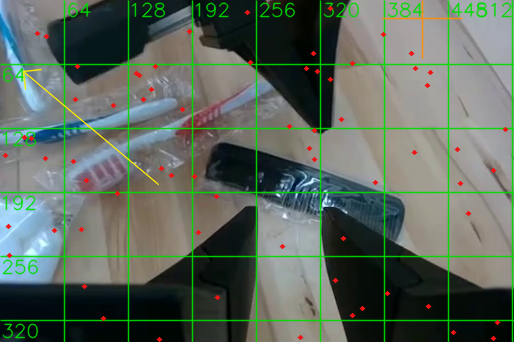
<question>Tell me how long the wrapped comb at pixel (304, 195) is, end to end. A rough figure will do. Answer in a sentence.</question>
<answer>It's about 130 millimeters long.</answer>
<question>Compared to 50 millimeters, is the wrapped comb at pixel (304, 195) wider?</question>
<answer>no</answer>
